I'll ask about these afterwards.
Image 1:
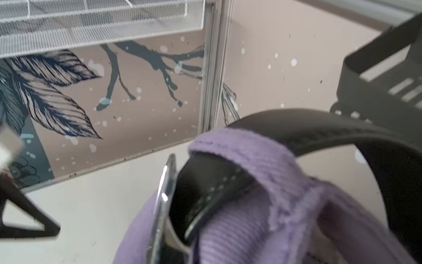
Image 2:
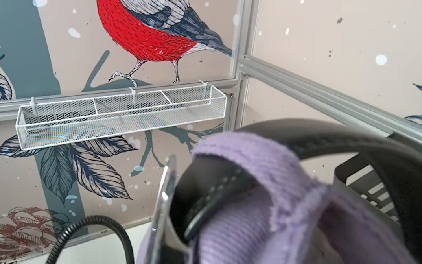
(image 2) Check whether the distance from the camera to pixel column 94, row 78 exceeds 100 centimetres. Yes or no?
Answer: No.
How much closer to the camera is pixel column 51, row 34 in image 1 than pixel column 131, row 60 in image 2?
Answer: 17.3 centimetres.
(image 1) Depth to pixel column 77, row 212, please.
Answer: 53.7 centimetres.
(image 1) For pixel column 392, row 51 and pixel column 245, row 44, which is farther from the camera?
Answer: Pixel column 245, row 44.
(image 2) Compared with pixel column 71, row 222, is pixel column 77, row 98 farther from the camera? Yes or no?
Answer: No.
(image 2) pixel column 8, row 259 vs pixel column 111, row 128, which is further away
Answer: Pixel column 8, row 259.
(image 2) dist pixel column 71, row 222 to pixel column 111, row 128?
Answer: 34.6 centimetres.
